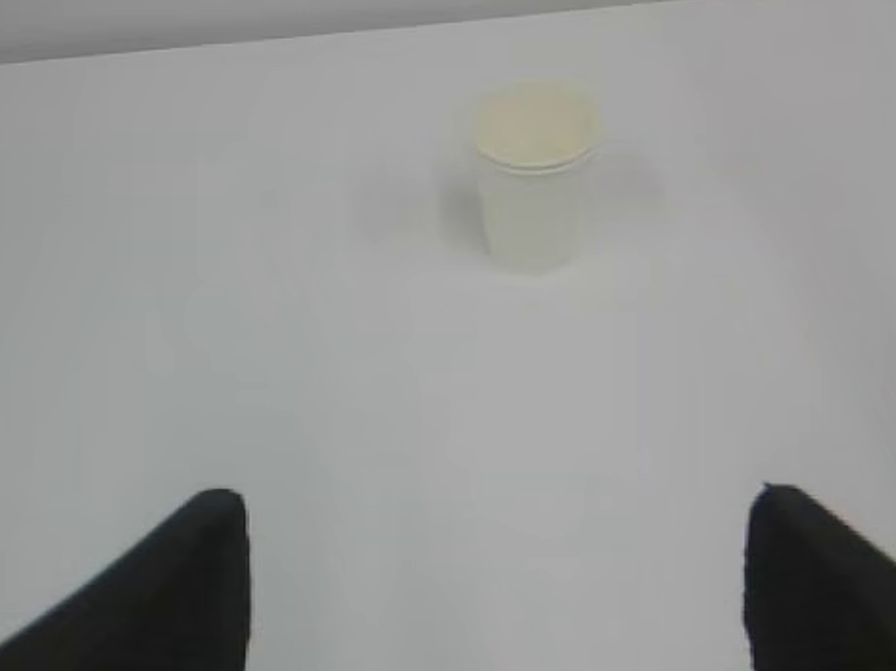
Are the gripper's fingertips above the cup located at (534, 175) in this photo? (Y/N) N.
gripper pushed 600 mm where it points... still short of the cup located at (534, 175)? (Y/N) N.
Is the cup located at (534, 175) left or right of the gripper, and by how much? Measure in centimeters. right 2.2
